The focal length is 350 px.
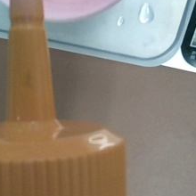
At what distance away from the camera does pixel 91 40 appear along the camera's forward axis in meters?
0.232

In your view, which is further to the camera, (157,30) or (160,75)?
(160,75)

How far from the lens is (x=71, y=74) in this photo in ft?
0.938

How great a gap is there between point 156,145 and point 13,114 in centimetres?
23.2

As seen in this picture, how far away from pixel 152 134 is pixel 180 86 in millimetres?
50

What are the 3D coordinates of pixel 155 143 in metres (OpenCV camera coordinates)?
(0.051, 0.041, 0.307)

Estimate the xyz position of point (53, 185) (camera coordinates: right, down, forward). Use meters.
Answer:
(-0.010, 0.019, 0.072)

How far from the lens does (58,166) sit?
0.241 feet

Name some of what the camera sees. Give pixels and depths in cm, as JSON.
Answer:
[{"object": "scale", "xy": [143, 11], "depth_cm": 21.9}]

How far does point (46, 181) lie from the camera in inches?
2.84

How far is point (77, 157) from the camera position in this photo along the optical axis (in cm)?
7.7

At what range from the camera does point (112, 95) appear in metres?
0.290

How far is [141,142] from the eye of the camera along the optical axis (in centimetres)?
30.9

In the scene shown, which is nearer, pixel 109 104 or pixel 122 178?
pixel 109 104

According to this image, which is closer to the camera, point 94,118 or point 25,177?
point 25,177

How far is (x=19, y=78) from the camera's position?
0.092 metres

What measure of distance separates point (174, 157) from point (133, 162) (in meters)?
0.037

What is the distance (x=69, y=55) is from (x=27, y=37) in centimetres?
18.5
